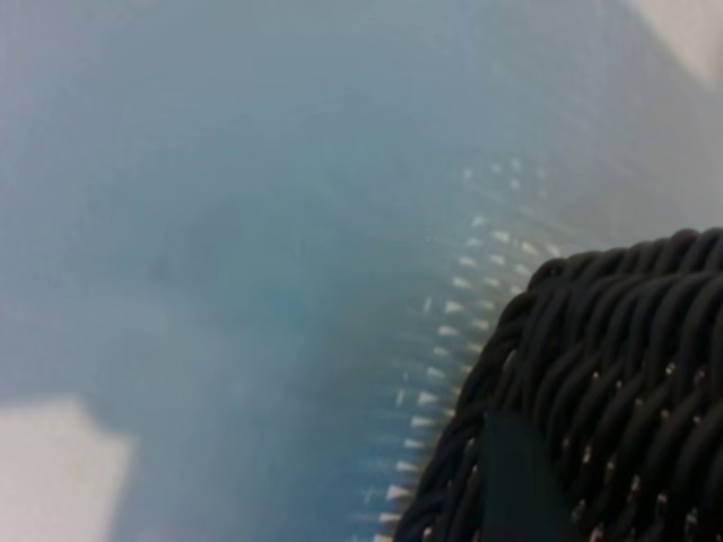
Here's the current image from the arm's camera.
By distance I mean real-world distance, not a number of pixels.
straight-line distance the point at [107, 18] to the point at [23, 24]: 1.7 centimeters.
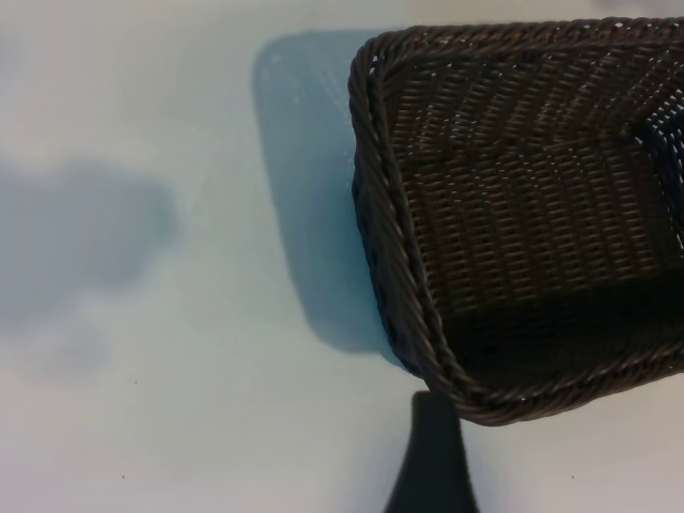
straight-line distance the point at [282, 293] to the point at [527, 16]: 31.4 centimeters.
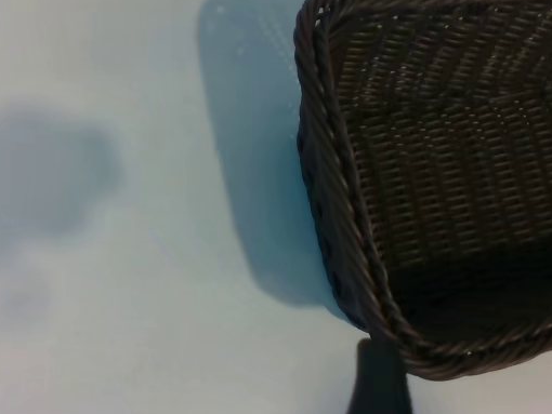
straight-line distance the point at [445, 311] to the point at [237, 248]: 13.8 centimeters.
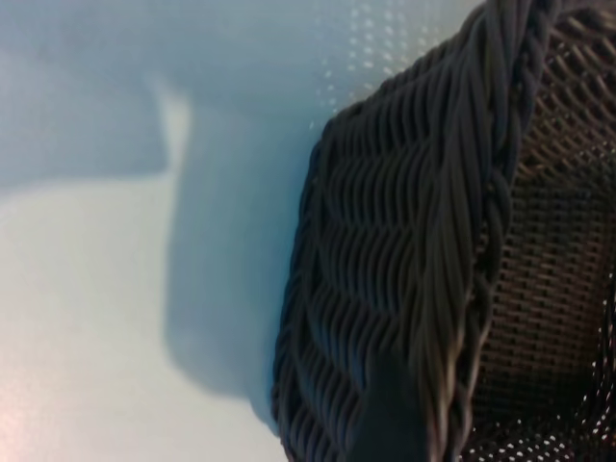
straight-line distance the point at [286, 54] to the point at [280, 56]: 0.3 centimeters.
